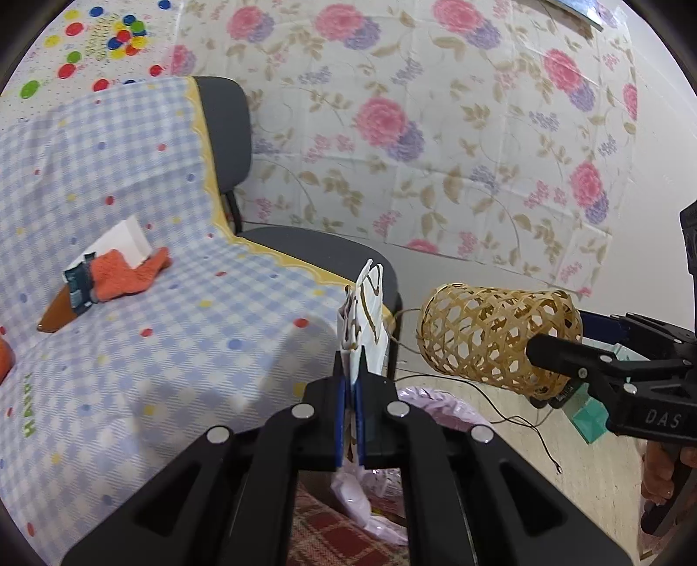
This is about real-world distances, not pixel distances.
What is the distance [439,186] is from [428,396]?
0.419 metres

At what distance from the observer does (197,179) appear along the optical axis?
0.406 metres

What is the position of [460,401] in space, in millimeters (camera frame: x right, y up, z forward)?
(197, -187, 414)

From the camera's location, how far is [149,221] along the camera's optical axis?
0.354m

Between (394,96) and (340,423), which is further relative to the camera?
(394,96)

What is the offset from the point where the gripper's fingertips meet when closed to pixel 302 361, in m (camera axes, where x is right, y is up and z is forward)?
(-0.041, -0.027, 0.108)

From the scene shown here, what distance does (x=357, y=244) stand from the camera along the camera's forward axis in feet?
1.436

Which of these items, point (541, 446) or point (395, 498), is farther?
point (541, 446)

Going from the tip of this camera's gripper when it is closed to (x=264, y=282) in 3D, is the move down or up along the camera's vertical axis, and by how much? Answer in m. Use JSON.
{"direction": "up", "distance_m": 0.050}

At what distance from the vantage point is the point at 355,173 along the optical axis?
1.784ft

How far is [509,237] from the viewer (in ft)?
1.719

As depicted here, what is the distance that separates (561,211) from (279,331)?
632 mm

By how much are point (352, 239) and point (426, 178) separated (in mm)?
225

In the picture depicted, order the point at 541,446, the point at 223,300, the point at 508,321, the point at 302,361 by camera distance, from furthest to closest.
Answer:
the point at 541,446, the point at 223,300, the point at 302,361, the point at 508,321

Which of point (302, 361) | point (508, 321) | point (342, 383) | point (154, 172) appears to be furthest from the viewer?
point (154, 172)

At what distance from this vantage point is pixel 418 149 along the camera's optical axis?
0.482m

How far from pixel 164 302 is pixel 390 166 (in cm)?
48.6

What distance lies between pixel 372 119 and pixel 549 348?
536mm

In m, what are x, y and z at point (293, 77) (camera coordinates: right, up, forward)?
(-0.121, 0.482, 0.446)

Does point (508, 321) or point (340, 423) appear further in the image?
point (508, 321)

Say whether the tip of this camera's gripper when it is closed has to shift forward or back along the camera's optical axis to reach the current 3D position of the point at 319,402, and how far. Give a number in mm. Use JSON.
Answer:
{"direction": "back", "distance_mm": 45}

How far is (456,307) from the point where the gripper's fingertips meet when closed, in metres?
0.109

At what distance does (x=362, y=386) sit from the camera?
0.308 feet

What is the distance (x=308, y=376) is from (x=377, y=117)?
506 millimetres

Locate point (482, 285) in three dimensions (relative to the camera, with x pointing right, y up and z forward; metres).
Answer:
(0.331, 0.021, 0.604)

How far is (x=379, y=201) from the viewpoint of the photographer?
566 mm

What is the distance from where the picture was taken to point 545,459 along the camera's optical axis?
20.99 inches
